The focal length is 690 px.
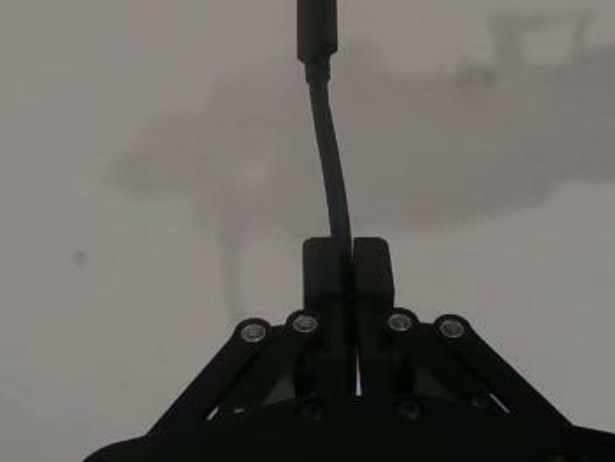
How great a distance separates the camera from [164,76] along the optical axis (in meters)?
0.340

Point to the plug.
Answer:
(317, 18)

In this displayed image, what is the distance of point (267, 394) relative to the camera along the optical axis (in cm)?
14.0

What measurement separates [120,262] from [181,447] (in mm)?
195

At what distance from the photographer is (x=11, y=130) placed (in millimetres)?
351

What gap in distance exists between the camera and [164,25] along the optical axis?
1.175 ft

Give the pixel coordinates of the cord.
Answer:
(332,167)

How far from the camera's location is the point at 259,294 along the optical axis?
0.897 feet

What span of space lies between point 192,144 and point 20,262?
0.093 m

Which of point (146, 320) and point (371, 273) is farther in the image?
point (146, 320)

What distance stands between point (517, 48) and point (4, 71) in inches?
10.63

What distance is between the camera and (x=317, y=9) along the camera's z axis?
184mm

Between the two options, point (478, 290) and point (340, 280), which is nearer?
point (340, 280)

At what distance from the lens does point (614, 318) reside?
0.234 m

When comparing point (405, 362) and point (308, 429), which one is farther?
point (405, 362)

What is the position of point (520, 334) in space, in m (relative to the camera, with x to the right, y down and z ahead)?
(0.073, 0.035, 0.240)

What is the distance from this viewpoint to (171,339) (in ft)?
0.905

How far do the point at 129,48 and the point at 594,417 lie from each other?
275 millimetres

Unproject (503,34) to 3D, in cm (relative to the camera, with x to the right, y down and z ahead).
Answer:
(8.7, -8.7, 29.8)
